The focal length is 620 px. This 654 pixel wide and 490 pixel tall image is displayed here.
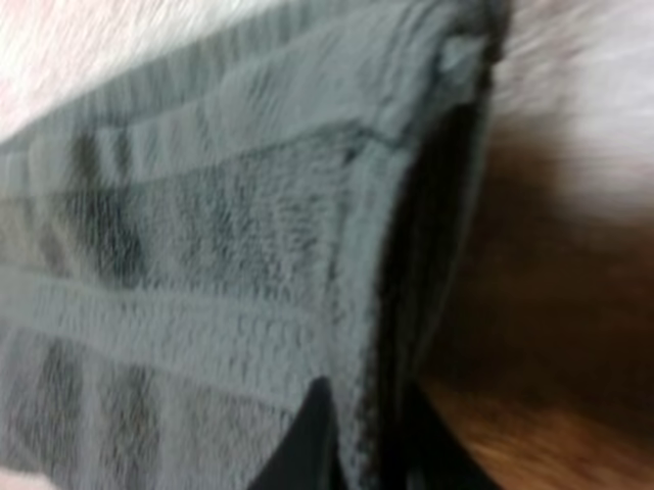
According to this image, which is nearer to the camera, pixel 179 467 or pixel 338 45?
pixel 338 45

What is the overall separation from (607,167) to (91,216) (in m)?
0.162

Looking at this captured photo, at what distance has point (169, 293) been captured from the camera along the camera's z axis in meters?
0.192

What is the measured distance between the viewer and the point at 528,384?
0.400 ft

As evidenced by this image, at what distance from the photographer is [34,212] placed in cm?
23.1

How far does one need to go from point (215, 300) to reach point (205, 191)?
0.102ft

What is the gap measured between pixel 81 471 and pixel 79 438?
1.3 cm

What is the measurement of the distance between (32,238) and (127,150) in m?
0.077

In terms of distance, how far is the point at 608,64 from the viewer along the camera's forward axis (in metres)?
0.103

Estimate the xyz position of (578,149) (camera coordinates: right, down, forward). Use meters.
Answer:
(0.042, -0.018, 0.108)

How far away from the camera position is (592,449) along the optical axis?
116 mm

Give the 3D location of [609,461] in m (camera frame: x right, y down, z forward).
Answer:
(0.050, 0.038, 0.115)

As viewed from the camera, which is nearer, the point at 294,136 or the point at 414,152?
the point at 414,152

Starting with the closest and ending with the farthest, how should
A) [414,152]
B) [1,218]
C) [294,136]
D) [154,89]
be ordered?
[414,152] < [294,136] < [154,89] < [1,218]

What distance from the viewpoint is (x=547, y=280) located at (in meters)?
0.116

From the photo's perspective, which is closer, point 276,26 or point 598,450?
point 598,450

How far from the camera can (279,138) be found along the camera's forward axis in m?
0.141

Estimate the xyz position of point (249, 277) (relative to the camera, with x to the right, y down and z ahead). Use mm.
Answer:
(-22, 6, 161)

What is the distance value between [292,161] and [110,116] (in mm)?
89

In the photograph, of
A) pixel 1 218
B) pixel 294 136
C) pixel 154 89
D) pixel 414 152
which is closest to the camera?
pixel 414 152

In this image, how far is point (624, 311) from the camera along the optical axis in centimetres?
10.8

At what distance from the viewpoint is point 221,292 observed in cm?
17.3

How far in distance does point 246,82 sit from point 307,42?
22 millimetres
